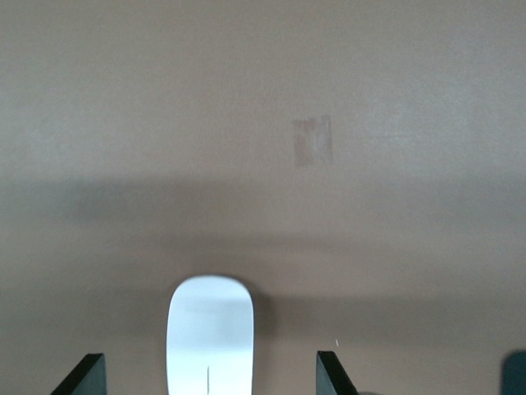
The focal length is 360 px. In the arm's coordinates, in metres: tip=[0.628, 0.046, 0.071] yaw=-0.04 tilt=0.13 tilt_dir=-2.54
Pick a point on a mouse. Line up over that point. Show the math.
Mouse: pixel (210, 321)
Where the gripper would land: (232, 297)
Offset right in the image ≈ -0.014 m
Offset up in the image ≈ -0.017 m
Image right, in the arm's axes = (cos(yaw), sin(yaw)) = (cos(-0.04), sin(-0.04)) = (0.999, -0.040)
Image up, in the arm's axes = (-sin(yaw), cos(yaw)) = (0.040, 0.999)
Move = offset right * image right + offset up * image up = -0.014 * (0.999, -0.040) + (-0.017) * (0.040, 0.999) = (-0.015, -0.016) m
Goal = tip + move = (0.628, 0.046) + (-0.015, -0.016) = (0.613, 0.030) m
Length of the move = sqrt((-0.015)^2 + (-0.016)^2) = 0.022 m
Lined up before the move (within 0.02 m)? 0.022 >= 0.02, so no
